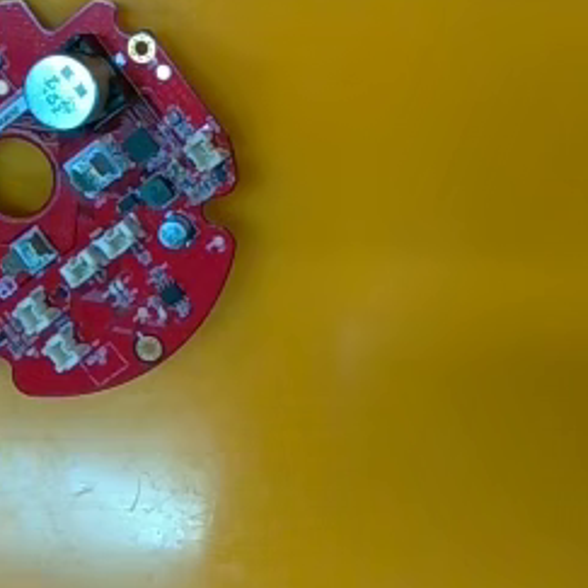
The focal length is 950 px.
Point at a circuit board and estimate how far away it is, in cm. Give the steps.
Pixel: (30, 199)
Opposite edges: (32, 13), (32, 393)
Size in the image = 393 - 13 = 380 px
Actual size ≈ 8.8 cm
Distance from the camera = focal length * actual size / size in the image = 950 * 8.8 / 380 = 22.0 cm
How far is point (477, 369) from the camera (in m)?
0.243
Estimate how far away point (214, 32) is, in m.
0.214
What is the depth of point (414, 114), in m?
0.221
